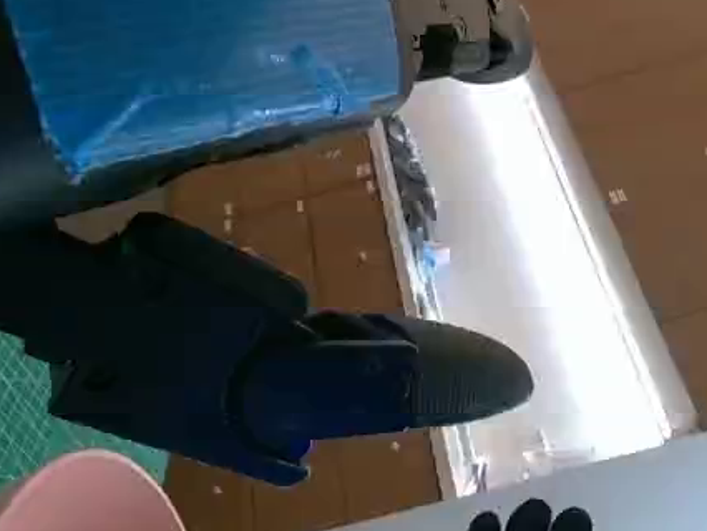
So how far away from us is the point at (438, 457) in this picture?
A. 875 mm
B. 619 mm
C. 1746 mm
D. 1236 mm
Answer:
C
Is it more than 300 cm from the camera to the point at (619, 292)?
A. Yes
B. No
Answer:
B
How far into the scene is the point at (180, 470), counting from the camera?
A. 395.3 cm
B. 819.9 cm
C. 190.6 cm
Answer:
C
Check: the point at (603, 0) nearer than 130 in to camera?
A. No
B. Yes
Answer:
B
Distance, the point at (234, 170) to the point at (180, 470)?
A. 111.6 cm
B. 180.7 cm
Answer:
A
